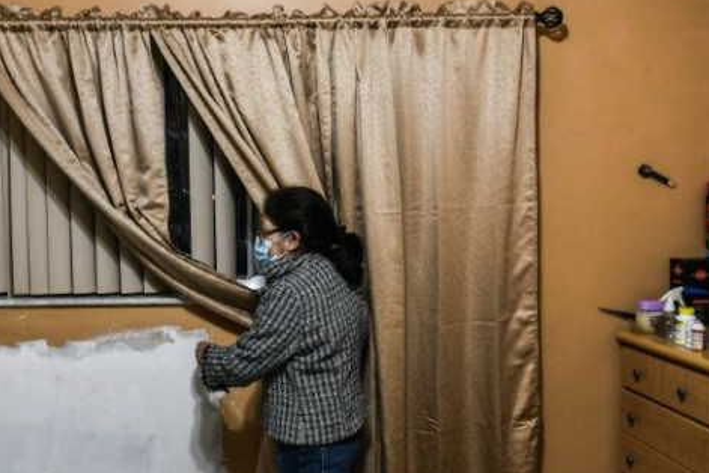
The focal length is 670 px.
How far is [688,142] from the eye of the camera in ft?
8.45

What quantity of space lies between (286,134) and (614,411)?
1.58 m

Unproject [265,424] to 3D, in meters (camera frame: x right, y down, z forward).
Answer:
(-0.27, 0.56, 1.98)

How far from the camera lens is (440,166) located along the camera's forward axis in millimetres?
2346

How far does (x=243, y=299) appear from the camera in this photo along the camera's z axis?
2277 millimetres

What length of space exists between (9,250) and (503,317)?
1.75 m

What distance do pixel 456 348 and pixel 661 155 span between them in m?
1.03

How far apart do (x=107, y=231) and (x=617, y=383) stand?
6.36 ft

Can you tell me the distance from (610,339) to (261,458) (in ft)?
4.40

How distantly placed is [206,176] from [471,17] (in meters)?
1.06

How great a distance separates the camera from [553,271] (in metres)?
2.52

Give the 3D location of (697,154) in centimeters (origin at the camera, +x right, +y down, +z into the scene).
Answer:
(123, -29, 258)

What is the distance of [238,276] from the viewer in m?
2.40

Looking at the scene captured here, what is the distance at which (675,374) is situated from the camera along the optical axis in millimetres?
2141

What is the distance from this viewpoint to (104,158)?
85.7 inches

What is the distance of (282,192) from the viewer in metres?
2.01

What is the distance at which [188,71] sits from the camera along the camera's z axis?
2219 millimetres

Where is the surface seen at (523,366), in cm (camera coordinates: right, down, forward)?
(58, 45, 240)

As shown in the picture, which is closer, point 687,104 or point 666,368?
point 666,368
